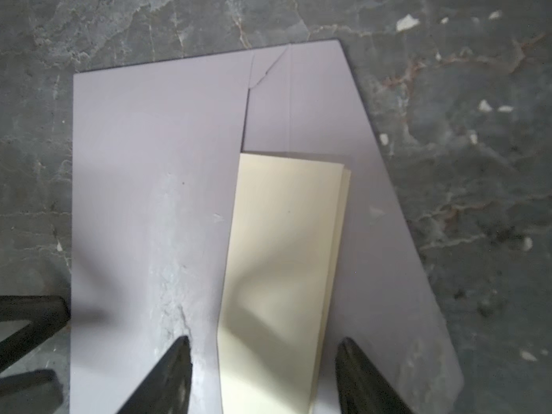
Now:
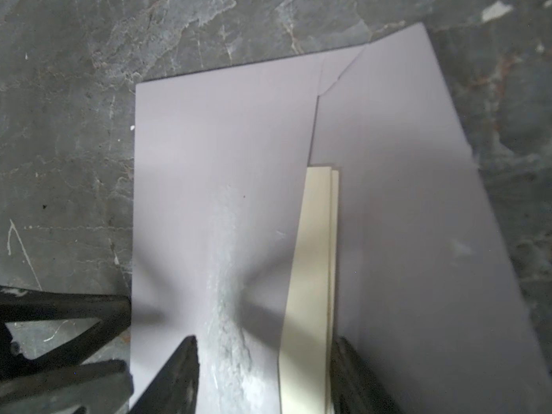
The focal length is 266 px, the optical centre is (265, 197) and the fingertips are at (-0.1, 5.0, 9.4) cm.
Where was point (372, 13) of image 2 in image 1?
[310, 15]
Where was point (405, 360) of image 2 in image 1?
[334, 323]
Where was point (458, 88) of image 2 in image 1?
[378, 86]
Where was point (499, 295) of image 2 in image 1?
[406, 261]
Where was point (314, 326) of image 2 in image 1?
[255, 300]
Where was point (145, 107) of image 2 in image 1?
[85, 95]
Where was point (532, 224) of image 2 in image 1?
[431, 201]
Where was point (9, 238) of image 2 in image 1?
out of view
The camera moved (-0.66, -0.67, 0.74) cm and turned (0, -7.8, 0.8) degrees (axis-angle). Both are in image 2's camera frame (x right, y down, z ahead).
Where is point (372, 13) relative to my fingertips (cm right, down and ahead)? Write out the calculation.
In image 1: (310, 15)
Lens distortion: small
Corrected for the turn = (310, 15) rotated by (0, 7.8, -0.8) degrees = (346, 8)
Disparity in x = 346 - 372 = -26 px
Pixels from centre = 346 - 265 = 81 px
Depth = (focal length * move right - pixels from centre * move ahead) / disparity = (266 * (-0.66) - 81 * 0.74) / (-26) = (-175.56 - 59.94) / (-26) = -235.5 / (-26) = 9.1 cm
Right of the camera: about 3.7 cm
Down from the camera: about -5.9 cm
From the fingertips = (right, down, depth) - fingertips = (3.7, -5.9, 9.1) - (-0.1, 5.0, 9.4) = (3.8, -10.9, -0.3) cm
Between the fingers? no
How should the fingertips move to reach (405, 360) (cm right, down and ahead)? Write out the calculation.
In image 1: (334, 323)
Lens distortion: small
Corrected for the turn = (334, 323) rotated by (0, 7.8, -0.8) degrees = (376, 328)
Disparity in y = 328 - 360 = -32 px
Pixels from centre = 328 - 197 = 131 px
Depth = (focal length * move down - pixels from centre * move ahead) / disparity = (266 * (-0.67) - 131 * 0.74) / (-32) = (-178.22 - 96.94) / (-32) = -275.16 / (-32) = 8.6 cm
Right of the camera: about 4.6 cm
Down from the camera: about 4.9 cm
From the fingertips = (right, down, depth) - fingertips = (4.6, 4.9, 8.6) - (-0.1, 5.0, 9.4) = (4.7, -0.1, -0.8) cm
Between the fingers? maybe
